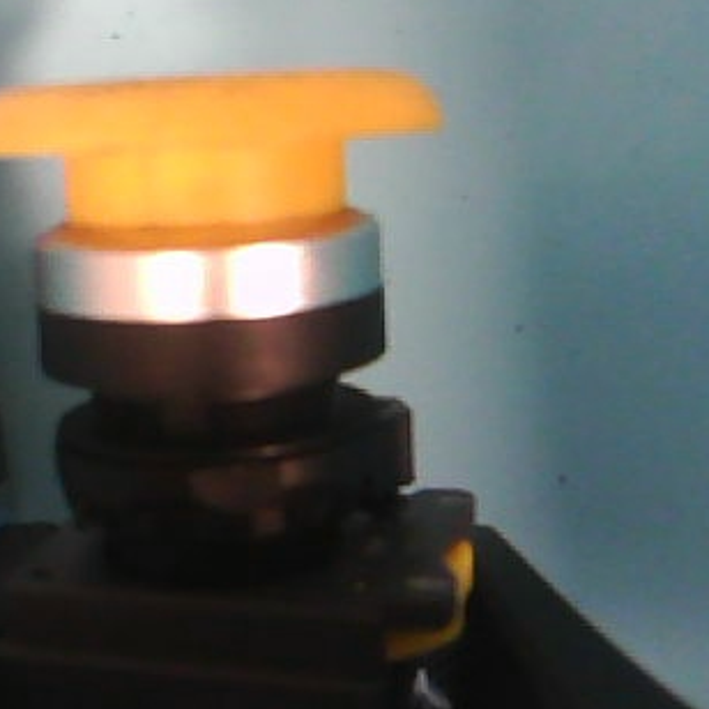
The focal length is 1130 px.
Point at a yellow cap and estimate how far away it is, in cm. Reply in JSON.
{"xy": [235, 148], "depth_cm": 9.0}
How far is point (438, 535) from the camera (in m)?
0.097
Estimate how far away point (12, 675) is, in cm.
8.4
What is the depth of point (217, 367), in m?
0.088
